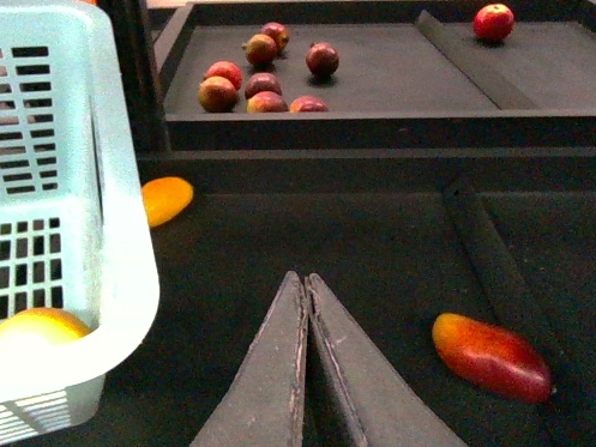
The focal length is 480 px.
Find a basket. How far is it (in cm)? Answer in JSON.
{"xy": [0, 191], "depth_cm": 42.2}
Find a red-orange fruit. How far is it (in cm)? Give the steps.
Pixel: (491, 358)
Edges: (480, 386), (504, 328)
Apparent size = √((504 − 480)² + (386 − 328)²) = 63 px
Real size ≈ 6.6 cm
Depth = focal length × real size ÷ apparent size = 480 × 6.6 ÷ 63 = 50.3 cm
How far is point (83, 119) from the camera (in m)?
0.386
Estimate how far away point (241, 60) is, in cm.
124.5
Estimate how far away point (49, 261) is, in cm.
40.9
